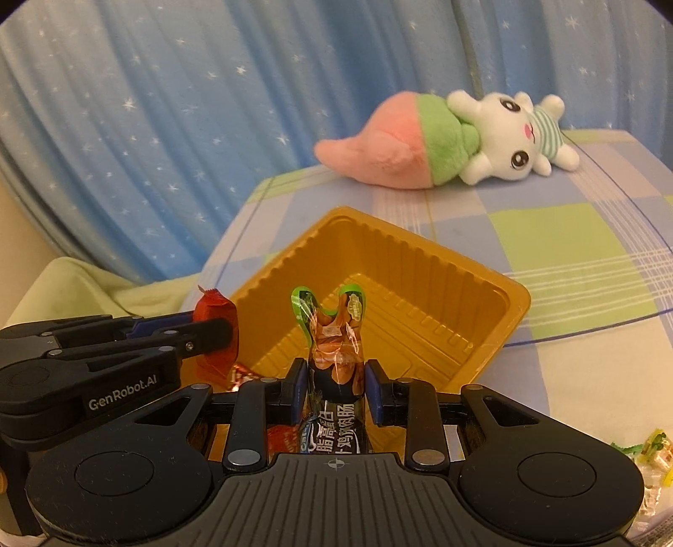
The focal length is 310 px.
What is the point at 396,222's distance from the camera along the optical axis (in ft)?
1.265

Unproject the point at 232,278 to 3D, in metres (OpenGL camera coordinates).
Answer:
(-0.145, 0.019, -0.425)

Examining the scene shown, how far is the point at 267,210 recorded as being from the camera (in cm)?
53.1

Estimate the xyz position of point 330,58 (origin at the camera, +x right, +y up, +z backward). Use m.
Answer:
(-0.010, 0.440, -0.476)

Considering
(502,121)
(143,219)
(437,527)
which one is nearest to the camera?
(437,527)

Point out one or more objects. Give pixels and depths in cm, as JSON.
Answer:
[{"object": "bench", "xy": [567, 379], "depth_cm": 19.1}]

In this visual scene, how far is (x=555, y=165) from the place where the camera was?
13.69 inches

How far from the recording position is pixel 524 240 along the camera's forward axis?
29.2 centimetres

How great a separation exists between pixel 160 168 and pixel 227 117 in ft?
0.769

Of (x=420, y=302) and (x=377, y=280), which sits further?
(x=377, y=280)

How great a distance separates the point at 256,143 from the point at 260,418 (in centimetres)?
67.1

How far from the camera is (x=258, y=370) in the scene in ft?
0.990

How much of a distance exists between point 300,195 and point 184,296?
0.508m

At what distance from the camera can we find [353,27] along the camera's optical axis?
0.456 m

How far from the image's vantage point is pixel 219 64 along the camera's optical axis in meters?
0.475

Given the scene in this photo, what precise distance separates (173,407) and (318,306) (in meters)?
0.091

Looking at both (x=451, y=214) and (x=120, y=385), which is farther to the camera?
(x=451, y=214)

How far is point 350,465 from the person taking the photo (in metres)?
0.056
